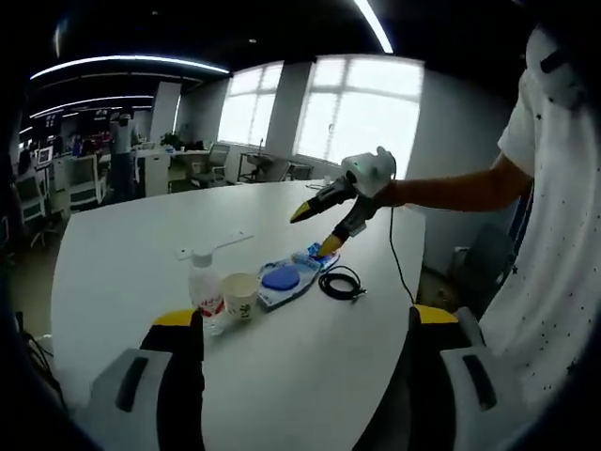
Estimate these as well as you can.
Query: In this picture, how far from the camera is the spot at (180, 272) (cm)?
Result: approximately 41.9 centimetres
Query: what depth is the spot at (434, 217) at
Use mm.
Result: approximately 2092 millimetres
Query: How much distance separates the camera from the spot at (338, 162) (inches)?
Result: approximately 106.7 inches
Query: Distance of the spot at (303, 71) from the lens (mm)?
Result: approximately 2575 millimetres
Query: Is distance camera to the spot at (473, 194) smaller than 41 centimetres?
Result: yes
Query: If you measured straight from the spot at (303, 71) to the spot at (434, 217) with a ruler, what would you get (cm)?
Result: approximately 297.7 centimetres
